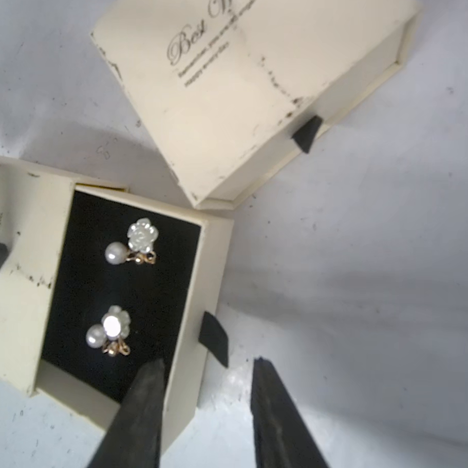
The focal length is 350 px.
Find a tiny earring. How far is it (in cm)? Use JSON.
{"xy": [107, 336], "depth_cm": 13.2}
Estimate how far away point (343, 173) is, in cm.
12.4
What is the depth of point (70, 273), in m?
0.14
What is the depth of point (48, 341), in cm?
14.7
